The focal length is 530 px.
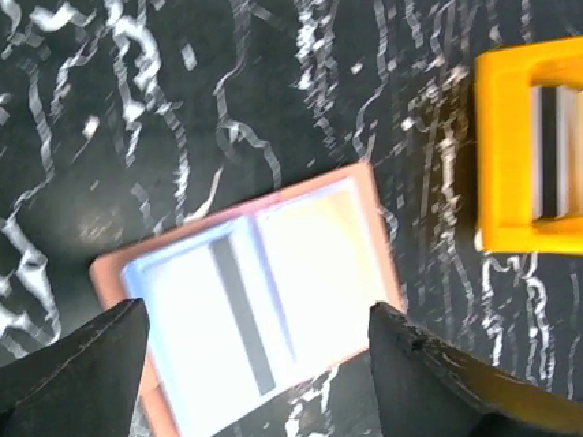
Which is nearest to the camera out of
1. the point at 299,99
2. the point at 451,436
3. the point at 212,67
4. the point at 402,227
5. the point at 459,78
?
the point at 451,436

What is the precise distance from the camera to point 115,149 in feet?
0.79

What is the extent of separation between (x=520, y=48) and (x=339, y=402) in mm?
231

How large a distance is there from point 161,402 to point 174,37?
0.17 m

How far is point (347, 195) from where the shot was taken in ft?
0.96

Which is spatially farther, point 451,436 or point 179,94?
point 179,94

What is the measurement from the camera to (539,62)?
315 millimetres

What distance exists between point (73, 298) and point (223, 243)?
7.3 cm

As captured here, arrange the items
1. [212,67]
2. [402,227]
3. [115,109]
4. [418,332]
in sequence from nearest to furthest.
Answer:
[418,332] → [115,109] → [212,67] → [402,227]

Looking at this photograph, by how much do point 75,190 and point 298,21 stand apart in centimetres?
14.9

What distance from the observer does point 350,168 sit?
0.30 m

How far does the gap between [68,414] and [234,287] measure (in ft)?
0.57

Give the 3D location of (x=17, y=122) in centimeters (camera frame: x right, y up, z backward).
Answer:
(-11.6, 4.1, -21.9)

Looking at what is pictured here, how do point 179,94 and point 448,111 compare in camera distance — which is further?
point 448,111

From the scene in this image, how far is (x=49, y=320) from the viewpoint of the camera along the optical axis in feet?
0.74

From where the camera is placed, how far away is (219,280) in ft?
0.83

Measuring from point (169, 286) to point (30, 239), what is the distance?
0.208 feet

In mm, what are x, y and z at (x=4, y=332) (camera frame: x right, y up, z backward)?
(-122, -49, -217)

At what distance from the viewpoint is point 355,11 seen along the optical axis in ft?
1.02

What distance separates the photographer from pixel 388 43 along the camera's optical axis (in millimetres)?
325

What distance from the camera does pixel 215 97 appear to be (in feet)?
0.88

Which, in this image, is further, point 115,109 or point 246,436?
point 246,436

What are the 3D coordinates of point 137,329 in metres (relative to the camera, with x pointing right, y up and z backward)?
(-0.040, -0.029, -0.135)
